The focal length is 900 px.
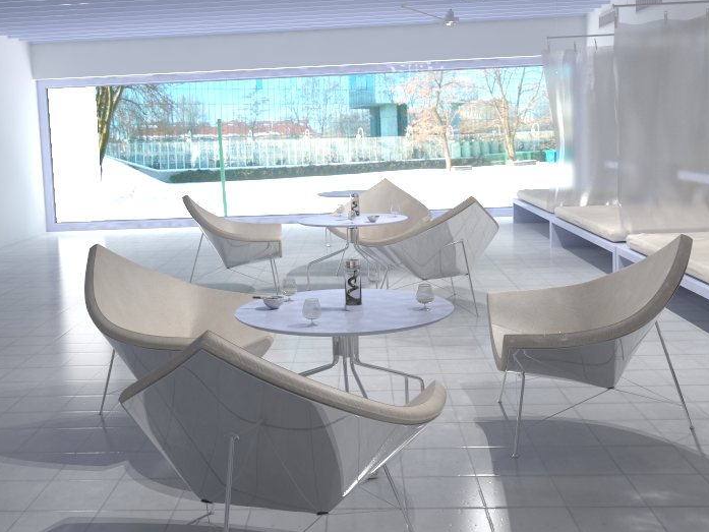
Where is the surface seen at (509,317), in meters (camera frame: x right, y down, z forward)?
(0.66, 0.22, 3.92)

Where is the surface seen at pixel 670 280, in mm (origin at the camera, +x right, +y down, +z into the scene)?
(1133, 48, 3342)

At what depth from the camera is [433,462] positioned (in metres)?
3.32

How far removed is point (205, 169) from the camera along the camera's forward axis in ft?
43.4

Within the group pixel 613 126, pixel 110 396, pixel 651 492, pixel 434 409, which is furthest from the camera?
pixel 613 126

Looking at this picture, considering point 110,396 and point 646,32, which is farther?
point 646,32

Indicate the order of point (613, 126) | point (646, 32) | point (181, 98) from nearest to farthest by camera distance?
point (646, 32) → point (613, 126) → point (181, 98)

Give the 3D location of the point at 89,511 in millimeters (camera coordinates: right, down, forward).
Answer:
(-869, 803, 2939)

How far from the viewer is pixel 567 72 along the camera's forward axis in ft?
27.9

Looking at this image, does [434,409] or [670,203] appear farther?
[670,203]

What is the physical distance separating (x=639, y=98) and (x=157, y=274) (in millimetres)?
3885

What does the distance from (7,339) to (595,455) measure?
3675 millimetres

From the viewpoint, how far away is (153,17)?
31.0 ft

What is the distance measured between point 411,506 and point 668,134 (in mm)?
4344

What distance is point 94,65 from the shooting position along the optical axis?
11277mm

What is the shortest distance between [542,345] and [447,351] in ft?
5.73

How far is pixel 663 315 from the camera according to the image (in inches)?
222

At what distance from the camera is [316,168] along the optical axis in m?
13.2

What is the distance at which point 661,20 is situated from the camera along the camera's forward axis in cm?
631

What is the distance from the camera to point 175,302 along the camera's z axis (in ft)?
13.2

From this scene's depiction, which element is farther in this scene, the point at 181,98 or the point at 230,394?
the point at 181,98

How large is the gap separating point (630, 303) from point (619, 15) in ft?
22.7

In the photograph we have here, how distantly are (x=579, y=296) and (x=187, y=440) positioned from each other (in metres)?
2.16
